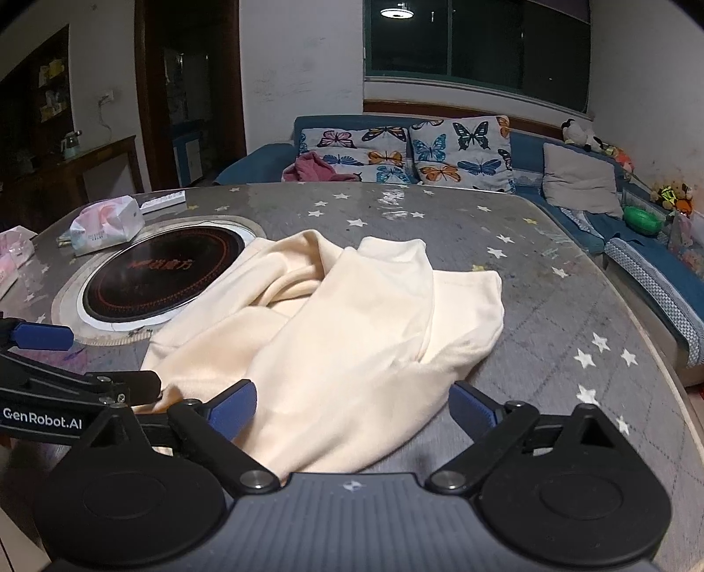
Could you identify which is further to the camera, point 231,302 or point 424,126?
point 424,126

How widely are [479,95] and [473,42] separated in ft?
1.89

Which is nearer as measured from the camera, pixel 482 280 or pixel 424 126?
pixel 482 280

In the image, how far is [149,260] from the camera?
15.31 inches

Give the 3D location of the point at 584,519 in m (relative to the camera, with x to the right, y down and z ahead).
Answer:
(0.040, 0.037, 0.036)

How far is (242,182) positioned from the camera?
1.21m

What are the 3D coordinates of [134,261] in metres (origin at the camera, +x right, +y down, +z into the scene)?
(-0.312, -0.062, 0.389)

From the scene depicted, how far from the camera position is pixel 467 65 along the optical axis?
2044 millimetres

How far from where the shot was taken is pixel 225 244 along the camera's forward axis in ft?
1.37

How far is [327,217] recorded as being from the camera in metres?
0.47

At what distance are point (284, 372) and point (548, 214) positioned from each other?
573 millimetres

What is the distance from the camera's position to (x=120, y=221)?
0.40 metres

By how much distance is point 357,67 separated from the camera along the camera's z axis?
162.1 cm

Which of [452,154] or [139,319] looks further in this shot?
[452,154]

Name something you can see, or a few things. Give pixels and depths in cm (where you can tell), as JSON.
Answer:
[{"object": "ceiling lamp", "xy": [398, 11]}, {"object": "blue sofa", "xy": [263, 162], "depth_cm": 137.1}, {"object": "pink garment", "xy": [315, 169], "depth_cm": 152.5}]

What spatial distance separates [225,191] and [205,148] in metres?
3.26

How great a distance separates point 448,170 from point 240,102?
1393 millimetres

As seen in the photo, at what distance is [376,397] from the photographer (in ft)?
0.61
